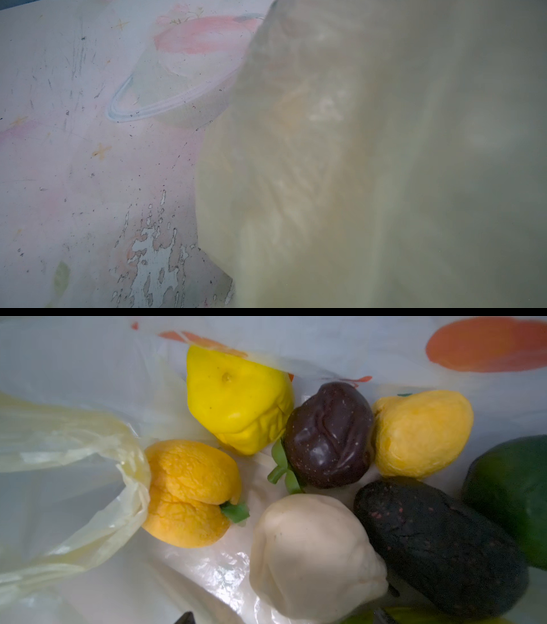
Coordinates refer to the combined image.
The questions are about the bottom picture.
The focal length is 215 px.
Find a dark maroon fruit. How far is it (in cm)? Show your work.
Location: (328, 438)
Opposite edges: (283, 435), (370, 435)
Size in the image = 370 - 283 = 87 px
Real size ≈ 5.0 cm
Depth = focal length · real size / size in the image = 215 · 5.0 / 87 = 12.4 cm
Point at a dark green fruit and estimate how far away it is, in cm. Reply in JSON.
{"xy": [531, 504], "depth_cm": 10.4}
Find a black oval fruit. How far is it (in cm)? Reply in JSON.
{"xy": [439, 550], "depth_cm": 10.8}
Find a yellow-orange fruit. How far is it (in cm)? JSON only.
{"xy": [423, 433], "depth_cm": 12.1}
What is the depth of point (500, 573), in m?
0.102
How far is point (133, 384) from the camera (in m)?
0.195
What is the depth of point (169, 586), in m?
0.165
